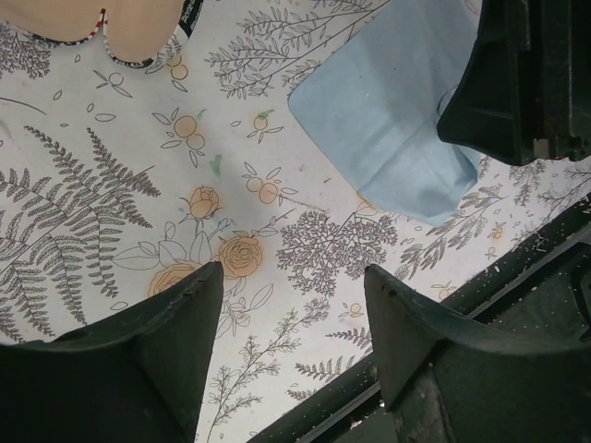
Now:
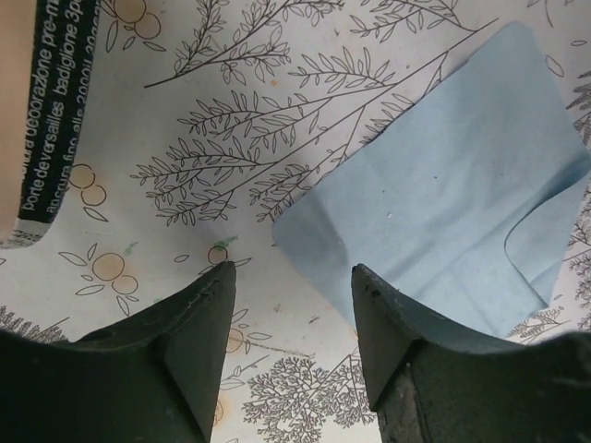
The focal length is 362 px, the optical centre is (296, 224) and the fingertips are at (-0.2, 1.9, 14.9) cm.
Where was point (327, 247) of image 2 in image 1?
[326, 117]
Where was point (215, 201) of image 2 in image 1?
[259, 82]
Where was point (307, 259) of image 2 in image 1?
[314, 127]
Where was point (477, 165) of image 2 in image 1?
[422, 60]
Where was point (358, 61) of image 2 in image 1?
out of view
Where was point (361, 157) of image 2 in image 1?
[344, 51]
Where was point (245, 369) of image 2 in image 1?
[278, 219]
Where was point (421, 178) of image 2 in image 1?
[385, 69]
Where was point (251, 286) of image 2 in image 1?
[283, 149]
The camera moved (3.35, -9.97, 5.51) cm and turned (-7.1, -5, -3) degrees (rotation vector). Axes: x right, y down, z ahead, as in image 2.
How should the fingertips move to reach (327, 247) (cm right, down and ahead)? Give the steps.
Match in image 1: (326, 117)
Lens distortion: small
With the camera's turn undone = (326, 117) rotated by (7.1, 5, 3) degrees = (367, 67)
Disparity in y = 67 − 247 = -180 px
Pixels from centre = 67 − 224 = -157 px
Depth = (focal length × move down − pixels from centre × move ahead) ÷ disparity = (362 × (-9.97) − (-157) × 5.51) ÷ (-180) = (-3609.14 − (-865.07)) ÷ (-180) = -2744.07 ÷ (-180) = 15.2 cm
Right of the camera = (x − centre x) × depth ÷ focal length = (327 − 296) × 15.2 ÷ 362 = 1.3 cm
Down from the camera = (y − centre y) × depth ÷ focal length = (247 − 224) × 15.2 ÷ 362 = 1.0 cm
Offset = (right, down, depth) − fingertips = (1.3, 1.0, 15.2) − (-0.2, 1.9, 14.9) = (1.5, -0.9, 0.3) cm
Between the fingers? maybe
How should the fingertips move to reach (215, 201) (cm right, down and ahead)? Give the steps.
Match in image 1: (259, 82)
Lens distortion: small
With the camera's turn undone = (259, 82) rotated by (7.1, 5, 3) degrees = (299, 27)
Disparity in y = 27 − 201 = -174 px
Pixels from centre = 27 − 224 = -197 px
Depth = (focal length × move down − pixels from centre × move ahead) ÷ disparity = (362 × (-9.97) − (-197) × 5.51) ÷ (-174) = (-3609.14 − (-1085.47)) ÷ (-174) = -2523.67 ÷ (-174) = 14.5 cm
Right of the camera = (x − centre x) × depth ÷ focal length = (215 − 296) × 14.5 ÷ 362 = -3.2 cm
Down from the camera = (y − centre y) × depth ÷ focal length = (201 − 224) × 14.5 ÷ 362 = -0.9 cm
Offset = (right, down, depth) − fingertips = (-3.2, -0.9, 14.5) − (-0.2, 1.9, 14.9) = (-3.0, -2.8, -0.4) cm
Between the fingers? no
